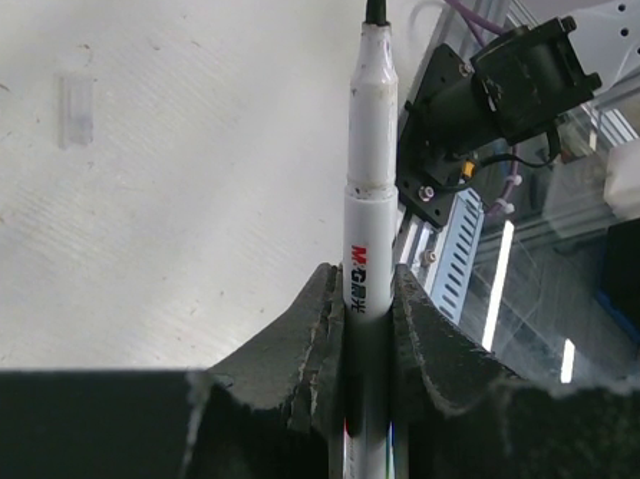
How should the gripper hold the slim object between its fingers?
Firmly around the barrel, without squeezing too hard.

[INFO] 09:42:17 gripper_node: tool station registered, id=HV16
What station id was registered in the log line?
The registered station id was HV16.

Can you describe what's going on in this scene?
A dark two-fingered gripper is holding a white pen or marker upright in the view, over a pale, slightly marked surface. A small clear piece lies on that surface to the left. On the right there is black mechanical equipment with cables, next to metal framing and a glossy area with bright reflections.

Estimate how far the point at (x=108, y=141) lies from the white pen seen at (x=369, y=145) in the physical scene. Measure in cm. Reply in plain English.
The vector from the white pen seen at (x=369, y=145) to the point at (x=108, y=141) has a length of 26.9 centimeters.

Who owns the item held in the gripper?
The photo can't show that.

